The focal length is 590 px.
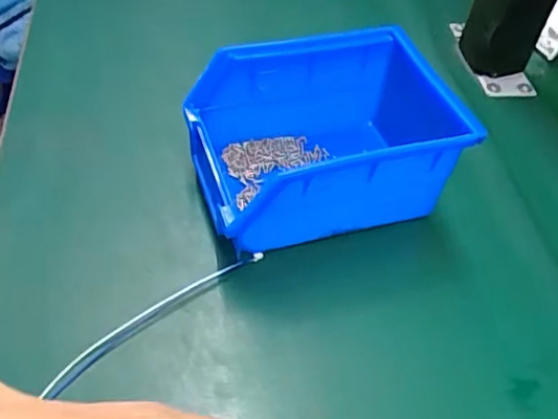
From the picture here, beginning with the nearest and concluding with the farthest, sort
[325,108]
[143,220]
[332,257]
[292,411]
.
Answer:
[292,411], [332,257], [325,108], [143,220]

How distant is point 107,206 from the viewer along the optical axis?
3.162 ft

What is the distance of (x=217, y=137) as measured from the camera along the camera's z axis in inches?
15.06

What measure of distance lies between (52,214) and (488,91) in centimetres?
76.1

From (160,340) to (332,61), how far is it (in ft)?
0.639

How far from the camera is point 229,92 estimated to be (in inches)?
14.29

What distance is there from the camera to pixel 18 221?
3.228 feet

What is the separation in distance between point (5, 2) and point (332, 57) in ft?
2.028

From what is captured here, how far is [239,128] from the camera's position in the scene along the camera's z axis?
1.250 ft

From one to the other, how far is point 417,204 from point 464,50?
7.78 inches

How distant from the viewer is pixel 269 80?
36.2 cm

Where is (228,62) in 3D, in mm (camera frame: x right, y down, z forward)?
(-29, -86, 348)

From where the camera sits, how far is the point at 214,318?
0.310 m

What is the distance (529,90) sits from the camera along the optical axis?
1.521ft

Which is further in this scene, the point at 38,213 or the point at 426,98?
the point at 38,213

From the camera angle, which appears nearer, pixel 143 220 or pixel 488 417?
pixel 488 417

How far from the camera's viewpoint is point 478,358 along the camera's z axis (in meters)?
0.306

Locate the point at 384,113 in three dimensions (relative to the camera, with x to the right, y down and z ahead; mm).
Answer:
(71, -65, 402)

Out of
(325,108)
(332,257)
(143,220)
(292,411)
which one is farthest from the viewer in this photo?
(143,220)

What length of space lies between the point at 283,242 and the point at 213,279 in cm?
4.5

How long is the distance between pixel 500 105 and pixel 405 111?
100 millimetres

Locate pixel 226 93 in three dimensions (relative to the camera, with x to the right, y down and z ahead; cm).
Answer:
(-3.2, -7.1, 36.3)

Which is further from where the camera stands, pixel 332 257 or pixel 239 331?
pixel 332 257
